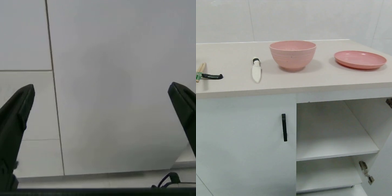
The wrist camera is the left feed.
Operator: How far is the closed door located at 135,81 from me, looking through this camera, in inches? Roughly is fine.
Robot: 15 in
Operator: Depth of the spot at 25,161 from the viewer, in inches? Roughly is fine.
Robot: 20 in
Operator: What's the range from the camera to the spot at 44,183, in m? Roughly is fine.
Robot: 0.67 m
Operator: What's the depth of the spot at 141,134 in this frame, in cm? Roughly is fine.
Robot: 49 cm
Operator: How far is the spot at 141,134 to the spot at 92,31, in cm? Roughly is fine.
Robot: 32 cm
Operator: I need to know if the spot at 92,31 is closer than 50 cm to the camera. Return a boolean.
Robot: true
